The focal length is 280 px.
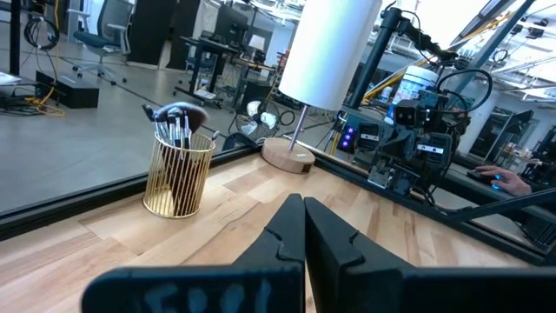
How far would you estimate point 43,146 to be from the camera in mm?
1651

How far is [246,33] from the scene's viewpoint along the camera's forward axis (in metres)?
3.828

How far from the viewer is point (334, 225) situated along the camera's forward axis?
3.11 inches

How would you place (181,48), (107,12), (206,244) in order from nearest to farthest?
(206,244), (107,12), (181,48)

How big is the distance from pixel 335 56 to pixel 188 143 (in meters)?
0.368

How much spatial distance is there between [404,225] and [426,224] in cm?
5.9

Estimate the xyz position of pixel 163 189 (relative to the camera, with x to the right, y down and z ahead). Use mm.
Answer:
(-147, 39, 352)

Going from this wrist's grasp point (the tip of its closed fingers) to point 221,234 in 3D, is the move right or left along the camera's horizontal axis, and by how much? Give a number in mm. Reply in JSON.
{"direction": "left", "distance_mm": 78}

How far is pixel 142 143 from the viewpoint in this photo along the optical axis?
6.621 feet

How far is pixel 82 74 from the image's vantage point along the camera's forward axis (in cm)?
264.8

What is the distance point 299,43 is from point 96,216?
0.490 meters

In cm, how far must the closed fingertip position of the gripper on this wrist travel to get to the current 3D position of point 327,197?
35.8

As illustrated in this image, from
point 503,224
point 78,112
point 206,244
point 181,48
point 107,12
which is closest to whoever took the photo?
point 206,244

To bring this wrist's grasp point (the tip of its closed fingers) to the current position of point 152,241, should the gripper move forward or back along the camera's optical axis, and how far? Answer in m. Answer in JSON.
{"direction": "forward", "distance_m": 0.173}

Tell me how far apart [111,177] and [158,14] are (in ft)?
9.145

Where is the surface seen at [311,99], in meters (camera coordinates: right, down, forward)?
(0.066, -0.128, 0.603)

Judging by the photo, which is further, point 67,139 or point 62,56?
point 62,56

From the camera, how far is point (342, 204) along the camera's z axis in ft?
1.491

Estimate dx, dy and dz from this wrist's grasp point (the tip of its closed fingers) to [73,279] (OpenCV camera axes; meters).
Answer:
(-0.182, 0.081, 0.121)

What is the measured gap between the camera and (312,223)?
0.272ft

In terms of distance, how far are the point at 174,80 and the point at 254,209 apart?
11.253 ft

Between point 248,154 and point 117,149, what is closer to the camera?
point 248,154

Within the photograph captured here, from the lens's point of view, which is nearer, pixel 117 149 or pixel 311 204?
pixel 311 204

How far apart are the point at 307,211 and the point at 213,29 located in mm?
4017

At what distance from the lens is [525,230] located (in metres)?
0.615

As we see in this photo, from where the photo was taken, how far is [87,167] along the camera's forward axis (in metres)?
1.611

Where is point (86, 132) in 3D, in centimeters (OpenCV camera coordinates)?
(-133.1, -18.3, 191.3)
